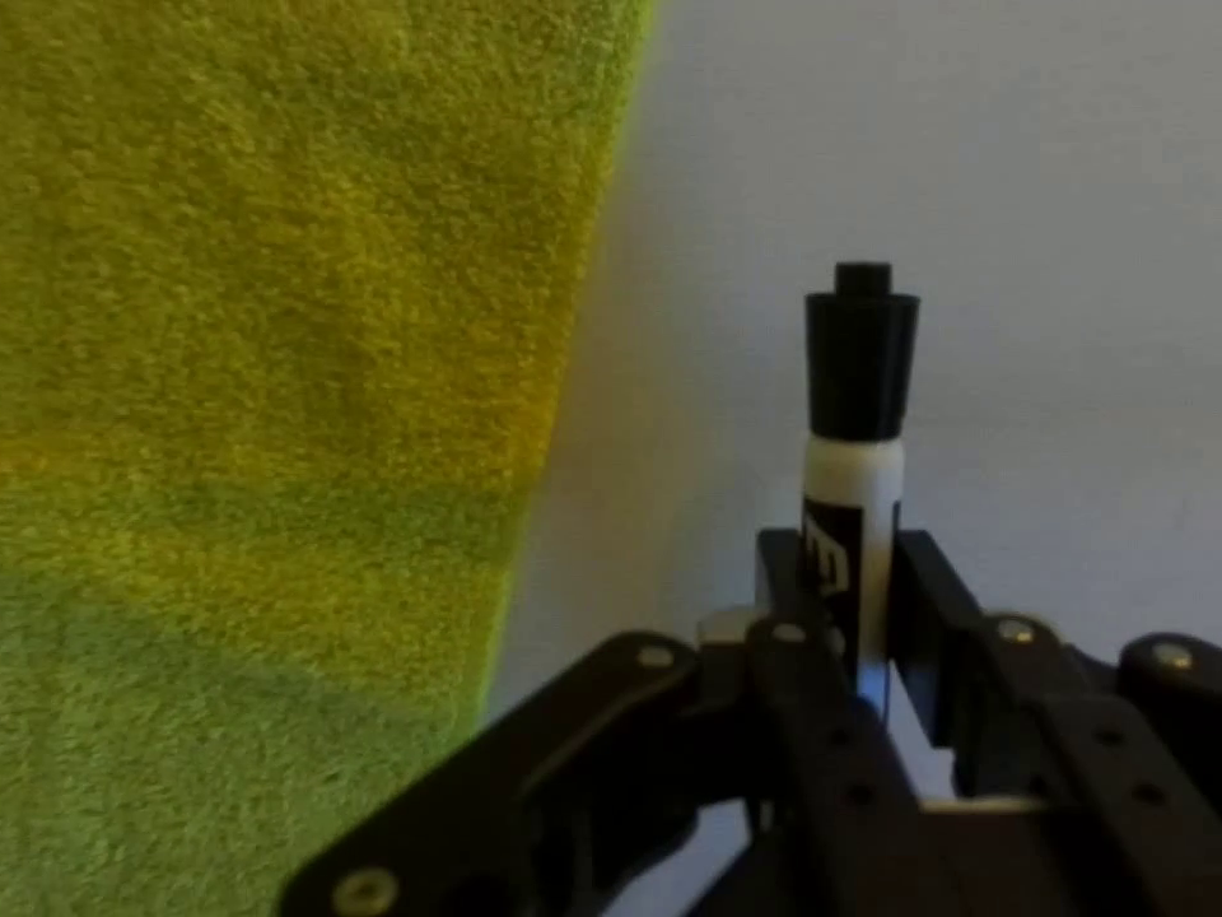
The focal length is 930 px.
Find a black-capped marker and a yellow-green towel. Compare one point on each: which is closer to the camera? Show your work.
Black-capped marker: pixel (859, 371), depth ~ 14.3 cm
Yellow-green towel: pixel (178, 320), depth ~ 17.4 cm
Comparison: 14.3 < 17.4
Answer: black-capped marker
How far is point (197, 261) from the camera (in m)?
0.172
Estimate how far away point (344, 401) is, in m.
0.179
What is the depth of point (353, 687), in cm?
19.2
